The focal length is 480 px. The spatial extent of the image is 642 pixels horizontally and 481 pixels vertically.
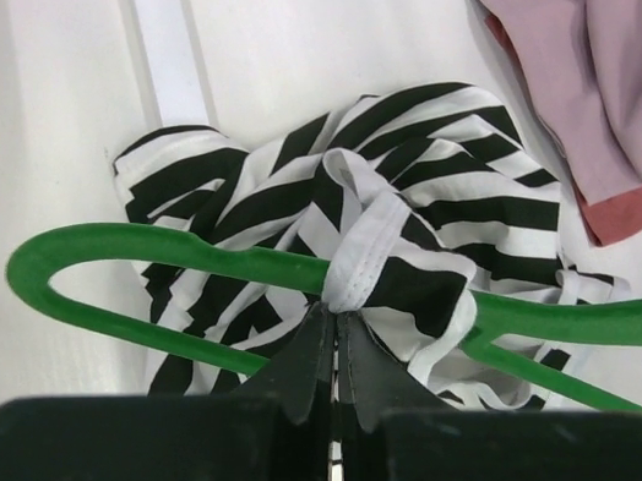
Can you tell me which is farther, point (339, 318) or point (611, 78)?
point (611, 78)

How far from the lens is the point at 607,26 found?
0.376 metres

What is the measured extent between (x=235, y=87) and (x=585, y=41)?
0.950 ft

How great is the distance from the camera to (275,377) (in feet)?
0.286

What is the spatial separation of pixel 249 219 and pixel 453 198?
0.140 meters

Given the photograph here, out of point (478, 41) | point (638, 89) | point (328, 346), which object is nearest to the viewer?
point (328, 346)

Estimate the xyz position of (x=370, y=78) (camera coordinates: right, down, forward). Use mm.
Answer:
(38, -124, 369)

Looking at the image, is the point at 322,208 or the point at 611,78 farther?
the point at 611,78

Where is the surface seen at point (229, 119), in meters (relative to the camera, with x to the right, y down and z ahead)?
(-0.062, -0.083, 0.331)

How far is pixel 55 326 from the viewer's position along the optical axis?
10.94 inches

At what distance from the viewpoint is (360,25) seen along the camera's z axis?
0.375 meters

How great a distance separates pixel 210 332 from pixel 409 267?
0.150m

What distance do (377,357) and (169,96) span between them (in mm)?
258

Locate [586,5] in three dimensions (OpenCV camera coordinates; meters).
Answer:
(0.212, -0.188, 0.379)

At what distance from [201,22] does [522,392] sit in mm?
326

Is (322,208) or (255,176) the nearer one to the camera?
(322,208)

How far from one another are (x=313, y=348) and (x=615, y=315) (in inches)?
3.46

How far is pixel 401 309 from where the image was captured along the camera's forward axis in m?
0.140

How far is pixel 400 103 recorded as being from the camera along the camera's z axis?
1.063 feet

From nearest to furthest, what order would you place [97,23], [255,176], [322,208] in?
[322,208]
[255,176]
[97,23]

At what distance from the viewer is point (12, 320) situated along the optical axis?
0.893 feet

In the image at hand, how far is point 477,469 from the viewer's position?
3.0 centimetres

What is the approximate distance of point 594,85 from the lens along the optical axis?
388 millimetres
